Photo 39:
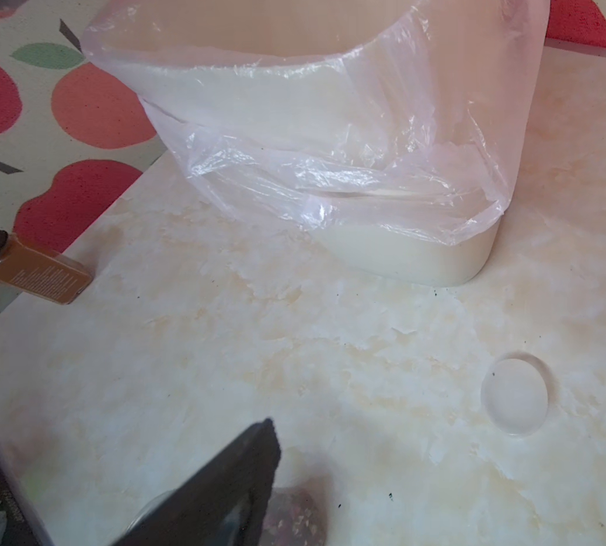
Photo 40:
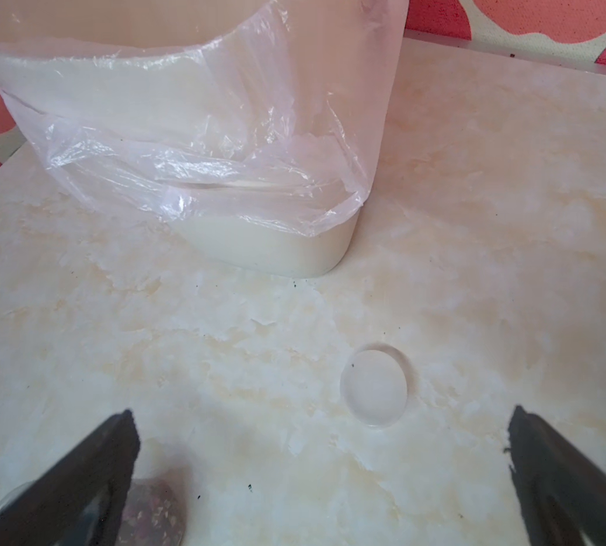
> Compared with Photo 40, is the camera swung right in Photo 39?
no
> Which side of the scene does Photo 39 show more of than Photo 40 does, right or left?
left
